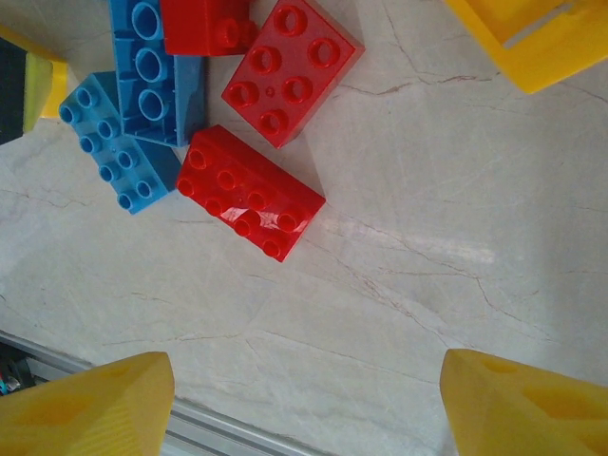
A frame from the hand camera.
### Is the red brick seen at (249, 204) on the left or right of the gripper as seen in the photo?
left

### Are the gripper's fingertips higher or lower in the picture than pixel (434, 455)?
higher

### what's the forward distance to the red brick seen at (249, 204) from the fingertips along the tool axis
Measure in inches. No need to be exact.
3 in

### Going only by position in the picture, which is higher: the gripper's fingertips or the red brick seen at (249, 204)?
the red brick seen at (249, 204)

